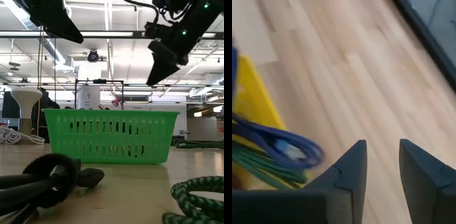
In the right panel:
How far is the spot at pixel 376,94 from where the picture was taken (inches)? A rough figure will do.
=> 12 inches, roughly.
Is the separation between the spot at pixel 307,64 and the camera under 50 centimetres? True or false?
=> true
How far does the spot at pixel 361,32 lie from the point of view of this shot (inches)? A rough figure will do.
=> Maybe 14 inches.
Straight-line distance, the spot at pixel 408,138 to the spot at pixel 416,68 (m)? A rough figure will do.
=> Estimated: 0.13 metres.
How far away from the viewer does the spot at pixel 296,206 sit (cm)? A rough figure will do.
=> Looks like 4 centimetres.
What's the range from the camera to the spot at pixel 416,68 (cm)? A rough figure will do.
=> It's about 34 centimetres away.
